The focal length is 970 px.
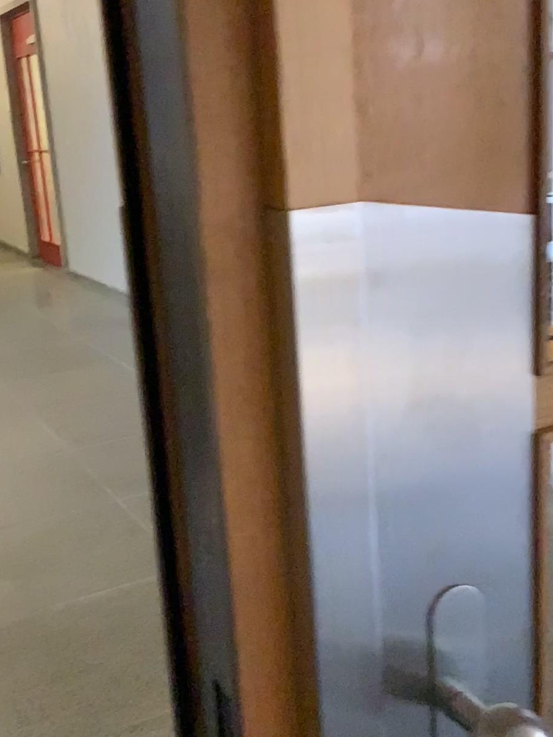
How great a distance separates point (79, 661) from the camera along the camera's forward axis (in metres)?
2.57

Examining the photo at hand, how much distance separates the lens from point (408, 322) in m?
0.58

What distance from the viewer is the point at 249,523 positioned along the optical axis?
0.54m

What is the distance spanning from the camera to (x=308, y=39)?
501 mm

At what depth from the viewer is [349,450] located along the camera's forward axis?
571 mm

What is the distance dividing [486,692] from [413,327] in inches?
10.0

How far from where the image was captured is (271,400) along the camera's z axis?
525mm

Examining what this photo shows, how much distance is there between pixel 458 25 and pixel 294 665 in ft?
1.26

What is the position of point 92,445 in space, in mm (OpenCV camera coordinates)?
(-801, 338, 4271)

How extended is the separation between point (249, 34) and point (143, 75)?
0.19ft

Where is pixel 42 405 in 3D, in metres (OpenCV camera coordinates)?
(-1.15, 0.18, 4.82)

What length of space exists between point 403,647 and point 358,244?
0.26 metres

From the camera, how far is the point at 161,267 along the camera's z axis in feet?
1.75

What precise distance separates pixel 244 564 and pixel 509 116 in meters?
0.30

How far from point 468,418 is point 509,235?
115mm

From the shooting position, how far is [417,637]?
24.6 inches

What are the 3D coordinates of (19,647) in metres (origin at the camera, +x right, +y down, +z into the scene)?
(-0.70, 0.76, 2.66)

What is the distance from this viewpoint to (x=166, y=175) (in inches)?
20.1
